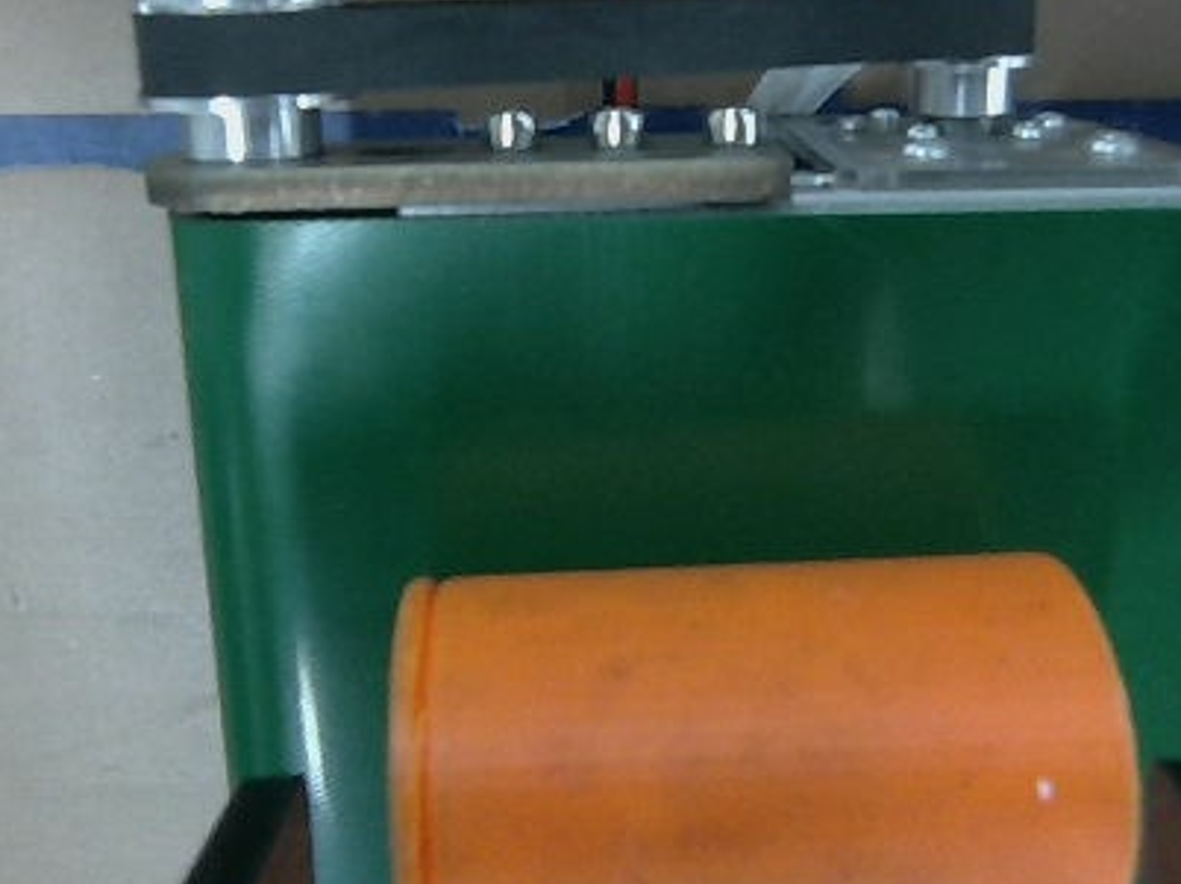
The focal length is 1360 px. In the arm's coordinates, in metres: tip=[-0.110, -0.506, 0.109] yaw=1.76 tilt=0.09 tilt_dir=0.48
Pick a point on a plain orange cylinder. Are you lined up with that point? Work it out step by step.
Plain orange cylinder: at (832, 759)
Spot straight below the gripper: (716, 799)
Error right in the picture ≈ 0.013 m
Error up in the picture ≈ 0.008 m
Picture right, in the arm's axes = (cos(yaw), sin(yaw)) = (cos(1.76), sin(1.76)) = (-0.188, 0.982)
Picture up, in the arm's axes = (-sin(yaw), cos(yaw)) = (-0.982, -0.188)
Move = error right × picture right + error up × picture up = 0.013 × (-0.188, 0.982) + 0.008 × (-0.982, -0.188) = (-0.010, 0.011) m
New position = tip + move = (-0.110, -0.506) + (-0.010, 0.011) = (-0.120, -0.495) m
Distance to move = √((-0.010)² + 0.011²) = 0.015 m
Lined up (within 0.02 m)? 0.015 < 0.02, so yes
